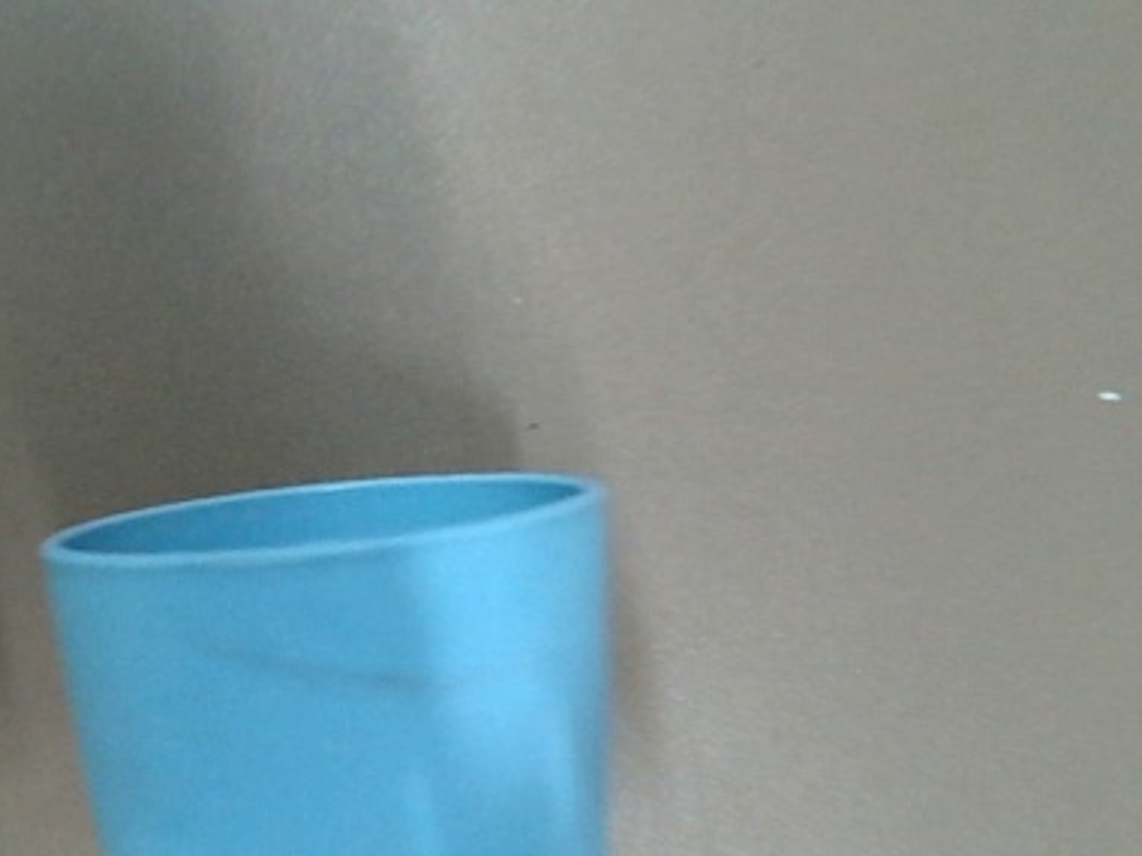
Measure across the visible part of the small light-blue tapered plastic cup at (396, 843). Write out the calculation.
True span ≈ 7.6 cm
Edges: (103, 849), (602, 839)
Span in the image = sqrt((602 - 103)^2 + (849 - 839)^2) = 499 px
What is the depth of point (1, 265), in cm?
19.7
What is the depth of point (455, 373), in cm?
20.2
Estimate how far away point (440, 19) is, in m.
0.20
